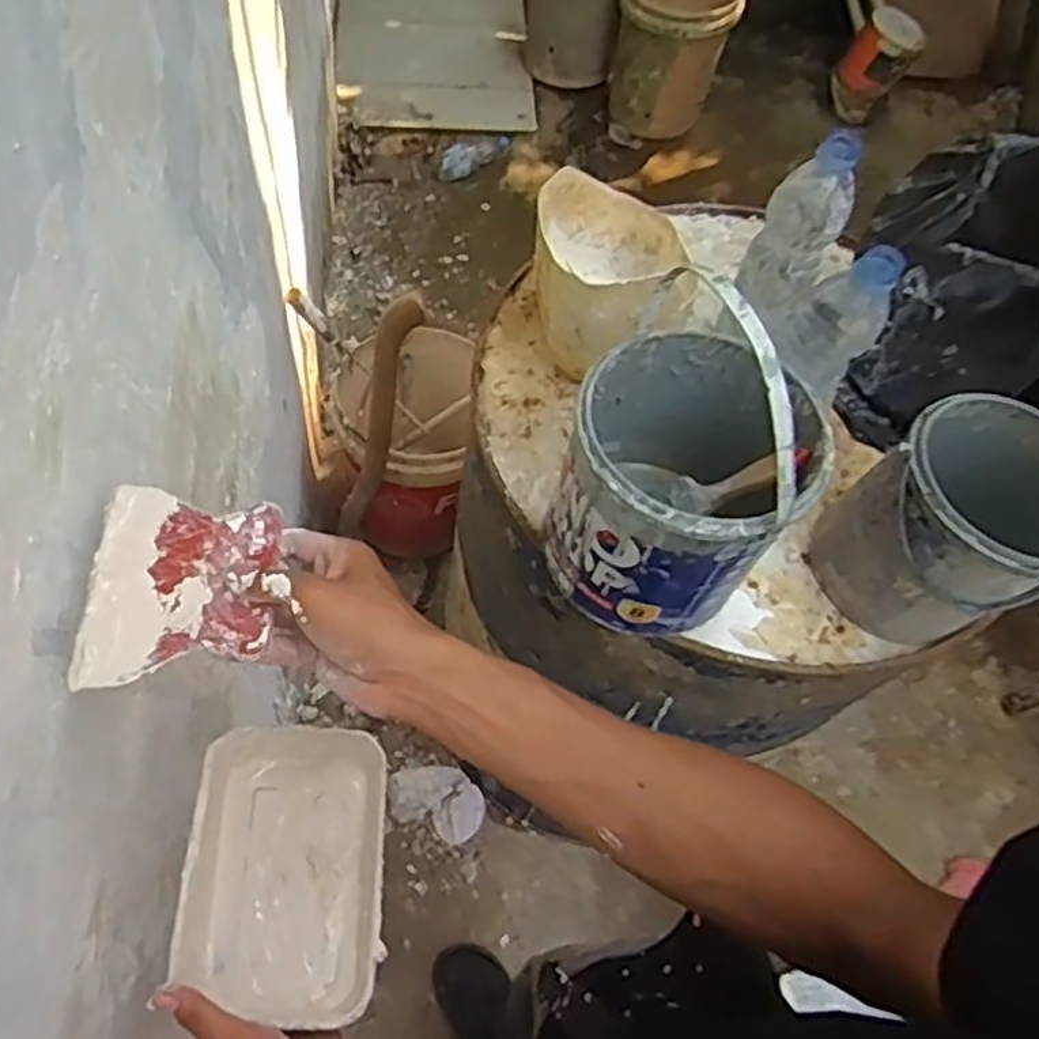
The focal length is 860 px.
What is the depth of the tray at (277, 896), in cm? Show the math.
Endpoints: (279, 726), (281, 1030)
Real size ≈ 19.7 cm
Size in pixels = √((281 - 279)² + (1030 - 726)²) = 304 px
Distance = focal length × real size / size in pixels = 860 × 19.7 / 304 = 55.7 cm
